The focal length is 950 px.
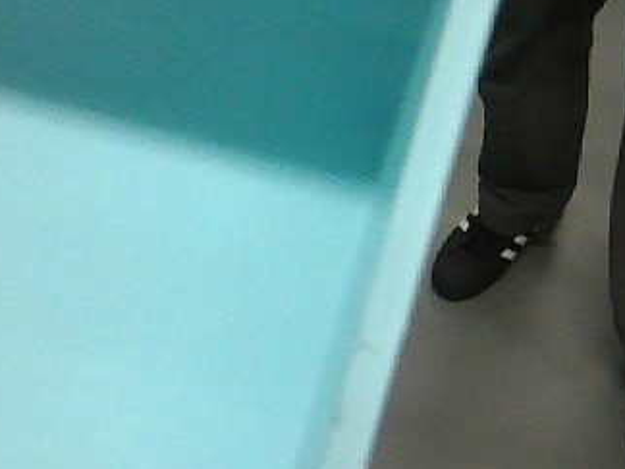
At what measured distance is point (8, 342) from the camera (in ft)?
0.68

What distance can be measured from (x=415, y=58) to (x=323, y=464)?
13.8 cm

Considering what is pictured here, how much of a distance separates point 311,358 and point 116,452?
51 mm

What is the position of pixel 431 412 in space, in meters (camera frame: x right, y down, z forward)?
(0.167, 0.251, 1.341)

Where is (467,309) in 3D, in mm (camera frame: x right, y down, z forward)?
(235, 115, 1457)

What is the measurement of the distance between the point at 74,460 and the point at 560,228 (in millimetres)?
1391

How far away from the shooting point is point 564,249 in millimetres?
1533

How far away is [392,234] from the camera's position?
0.13m

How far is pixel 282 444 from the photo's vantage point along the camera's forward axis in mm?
223

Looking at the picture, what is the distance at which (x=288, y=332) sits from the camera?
223 mm

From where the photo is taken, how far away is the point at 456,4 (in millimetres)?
141

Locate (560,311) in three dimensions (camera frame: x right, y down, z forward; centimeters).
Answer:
(37.2, 11.8, 145.8)

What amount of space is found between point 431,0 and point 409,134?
9.6cm

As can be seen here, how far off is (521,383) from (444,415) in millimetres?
127

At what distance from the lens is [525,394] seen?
53.64 inches

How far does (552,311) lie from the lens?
145.9cm

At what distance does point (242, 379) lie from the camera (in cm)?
21.8

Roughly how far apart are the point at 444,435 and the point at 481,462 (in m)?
0.06
